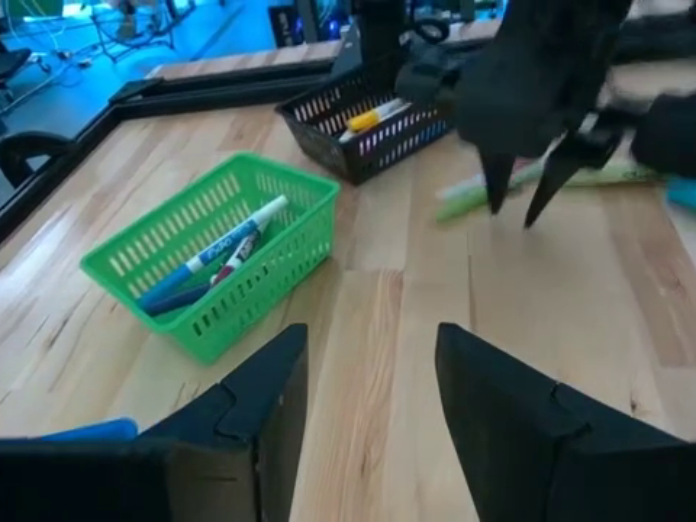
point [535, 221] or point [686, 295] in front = Point [686, 295]
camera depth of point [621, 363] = 25 centimeters
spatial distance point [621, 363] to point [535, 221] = 12 centimeters
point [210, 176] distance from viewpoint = 36 centimeters
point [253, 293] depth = 30 centimeters
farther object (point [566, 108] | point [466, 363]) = Point [566, 108]
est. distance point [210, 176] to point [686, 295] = 33 centimeters
